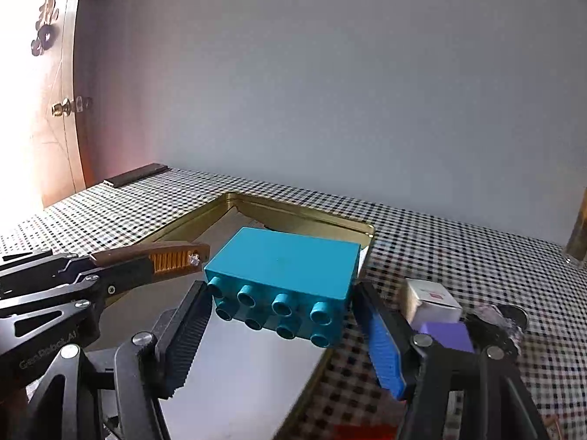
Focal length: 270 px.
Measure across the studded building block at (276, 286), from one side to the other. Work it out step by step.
Real size ≈ 4.5 cm
Edge pixels: (267, 328), (289, 233)
Size in the image = sqrt((289 - 267)^2 + (328 - 233)^2) = 98 px
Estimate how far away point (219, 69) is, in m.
0.512
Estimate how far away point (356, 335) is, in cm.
20.6
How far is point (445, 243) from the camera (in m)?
0.339
